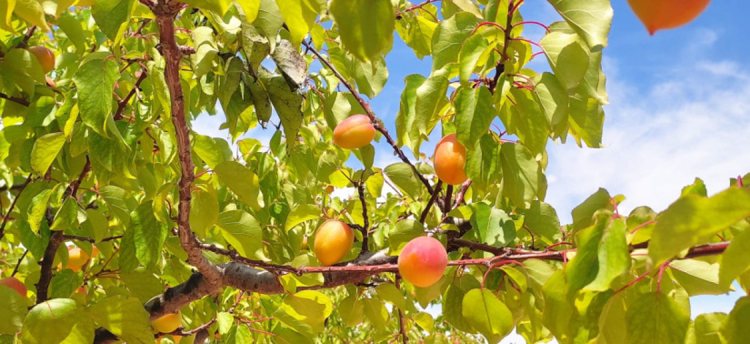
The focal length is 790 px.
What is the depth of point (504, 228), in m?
0.745
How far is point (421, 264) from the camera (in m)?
0.655
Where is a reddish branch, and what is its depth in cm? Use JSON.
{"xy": [370, 114], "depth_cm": 94.8}
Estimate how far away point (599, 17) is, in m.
0.587
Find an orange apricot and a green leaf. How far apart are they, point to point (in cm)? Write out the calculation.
Orange apricot: at (450, 160), depth ≈ 73.4 cm
Green leaf: at (97, 91), depth ≈ 71.1 cm
Gap in the image plane ≈ 32.6 cm
Depth gap = 73.4 - 71.1 = 2.3 cm
Straight-line distance = sqrt(gap in the image plane^2 + depth gap^2) = sqrt(32.6^2 + 2.3^2) = 32.7 cm
